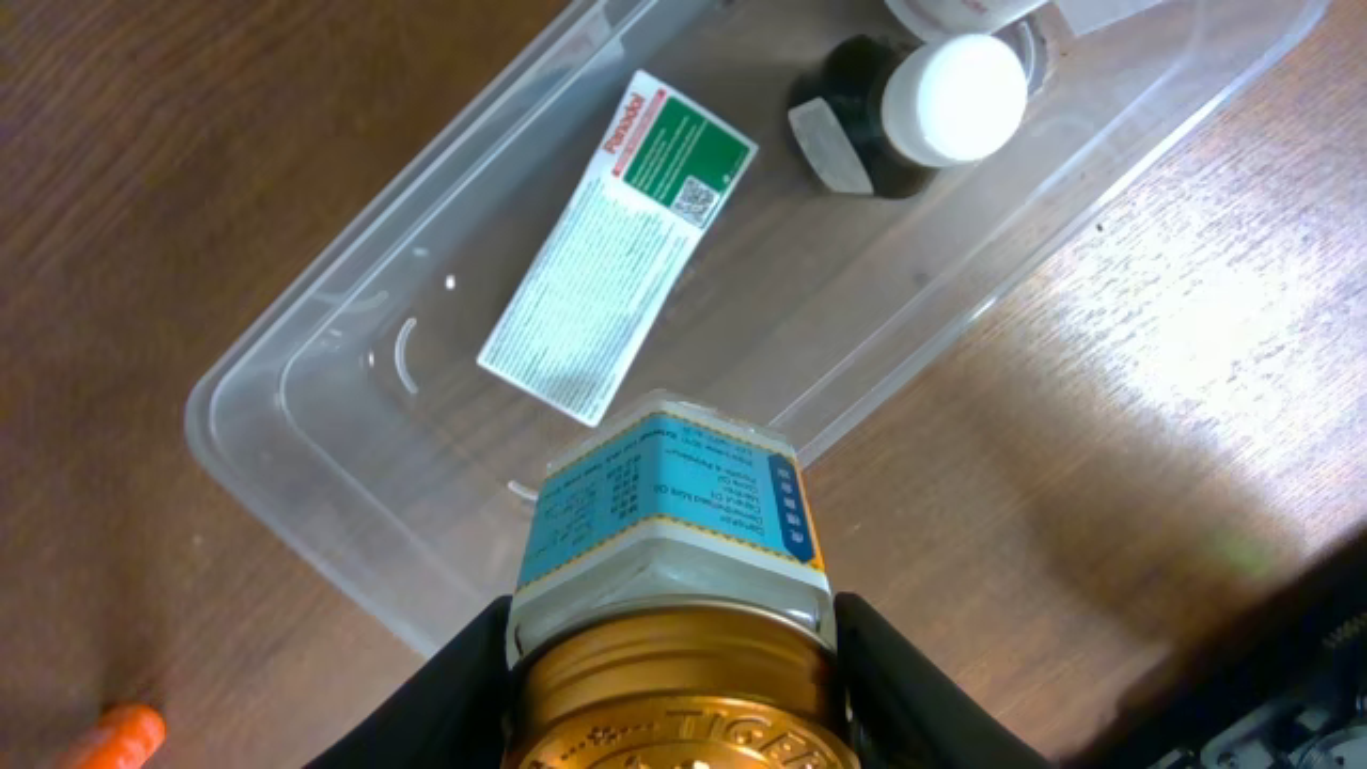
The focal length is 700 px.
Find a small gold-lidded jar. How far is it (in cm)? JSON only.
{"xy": [686, 684], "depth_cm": 6.7}
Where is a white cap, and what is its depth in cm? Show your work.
Position in the image: (955, 86)
Opposite edges: (937, 44), (973, 160)
Size in pixels = sqrt((973 - 937)^2 + (160 - 44)^2) = 121 px
True size ≈ 2.9 cm
Depth = focal length * true size / size in pixels = 700 * 2.9 / 121 = 16.8 cm
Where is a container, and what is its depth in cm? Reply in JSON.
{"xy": [376, 447], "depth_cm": 29.7}
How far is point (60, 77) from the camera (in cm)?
25.8
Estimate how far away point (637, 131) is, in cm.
24.4
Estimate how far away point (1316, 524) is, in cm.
33.4
